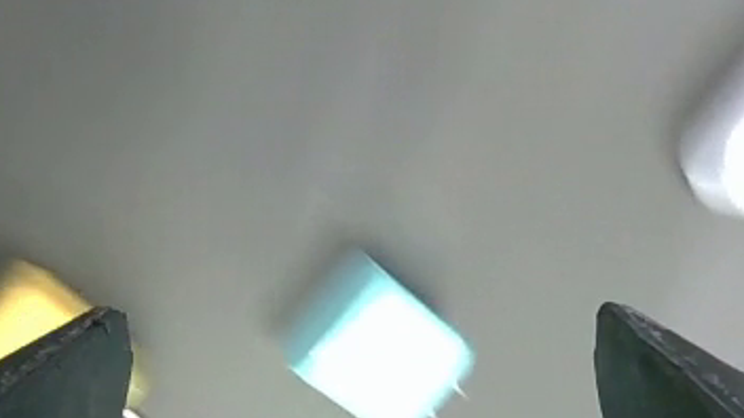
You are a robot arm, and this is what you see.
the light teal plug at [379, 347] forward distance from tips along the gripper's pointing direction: 5 cm
